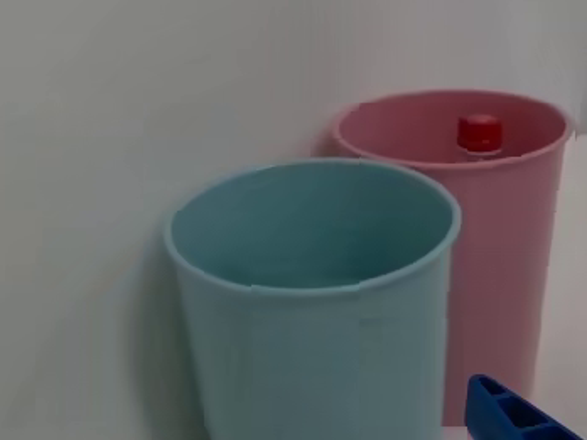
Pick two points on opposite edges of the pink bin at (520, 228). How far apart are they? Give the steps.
Physical size ~ 21.9 cm
Edge pixels: (422, 91), (538, 340)
Apparent size = sqrt((538 - 422)**2 + (340 - 91)**2) = 275 px
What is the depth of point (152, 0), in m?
0.381
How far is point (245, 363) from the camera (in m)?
0.344
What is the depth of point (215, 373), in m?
0.367
